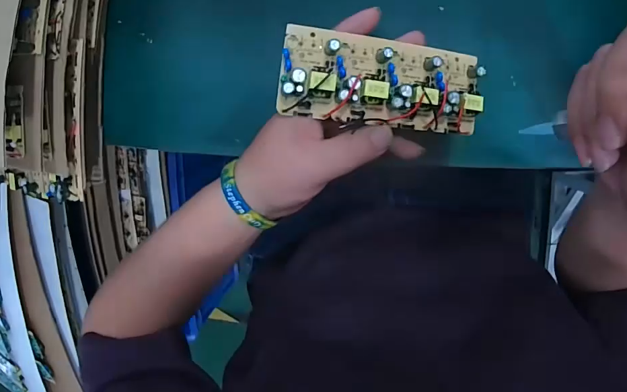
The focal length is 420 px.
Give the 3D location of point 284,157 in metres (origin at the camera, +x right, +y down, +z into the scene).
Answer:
(-0.018, -0.024, 0.266)

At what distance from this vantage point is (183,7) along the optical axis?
333mm

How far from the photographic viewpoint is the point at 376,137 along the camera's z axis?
259mm

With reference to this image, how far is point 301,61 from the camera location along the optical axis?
257 mm

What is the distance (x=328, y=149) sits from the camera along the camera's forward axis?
0.851 feet

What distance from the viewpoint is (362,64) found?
10.27 inches

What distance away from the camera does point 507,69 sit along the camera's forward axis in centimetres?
30.6

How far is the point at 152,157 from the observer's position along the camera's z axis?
0.812m

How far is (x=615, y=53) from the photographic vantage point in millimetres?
120

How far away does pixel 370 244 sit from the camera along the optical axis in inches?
15.33
